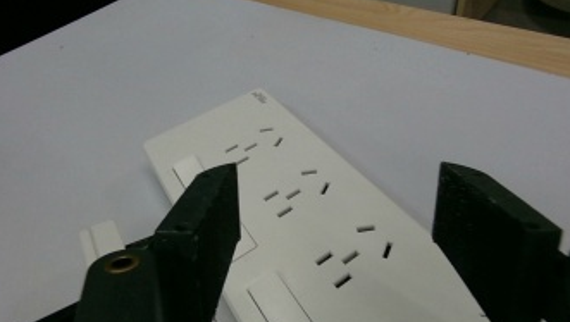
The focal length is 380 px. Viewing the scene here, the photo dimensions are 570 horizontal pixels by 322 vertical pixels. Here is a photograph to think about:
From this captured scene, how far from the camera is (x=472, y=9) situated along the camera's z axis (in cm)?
131.2

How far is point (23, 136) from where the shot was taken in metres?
0.297

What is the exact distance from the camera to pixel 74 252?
210mm

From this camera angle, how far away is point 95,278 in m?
0.065

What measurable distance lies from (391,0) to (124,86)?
4.170 ft

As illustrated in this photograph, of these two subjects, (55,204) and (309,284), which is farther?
(55,204)

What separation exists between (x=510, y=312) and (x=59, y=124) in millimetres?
324

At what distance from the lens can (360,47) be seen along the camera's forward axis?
0.314 meters

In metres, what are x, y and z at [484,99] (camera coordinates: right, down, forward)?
(0.135, -0.042, 0.246)

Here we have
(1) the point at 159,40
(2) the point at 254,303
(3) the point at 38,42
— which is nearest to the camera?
(2) the point at 254,303

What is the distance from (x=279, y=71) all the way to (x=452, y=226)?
0.771 ft

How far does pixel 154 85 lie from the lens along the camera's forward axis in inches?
12.69

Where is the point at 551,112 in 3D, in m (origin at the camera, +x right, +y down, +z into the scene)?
(0.170, -0.031, 0.228)

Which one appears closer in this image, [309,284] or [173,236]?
[173,236]

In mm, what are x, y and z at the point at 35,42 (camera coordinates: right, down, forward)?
(-272, -130, 421)

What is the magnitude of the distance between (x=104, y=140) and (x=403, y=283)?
0.232m

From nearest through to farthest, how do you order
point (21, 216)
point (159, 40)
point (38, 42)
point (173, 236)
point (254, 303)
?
1. point (173, 236)
2. point (254, 303)
3. point (21, 216)
4. point (159, 40)
5. point (38, 42)

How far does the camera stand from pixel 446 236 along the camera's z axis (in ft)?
0.333

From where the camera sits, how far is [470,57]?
11.00 inches

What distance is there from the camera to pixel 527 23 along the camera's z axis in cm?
137.5

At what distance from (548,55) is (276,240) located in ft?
0.941

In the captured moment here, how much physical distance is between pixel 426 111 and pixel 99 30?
36.0 cm

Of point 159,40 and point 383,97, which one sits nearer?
point 383,97
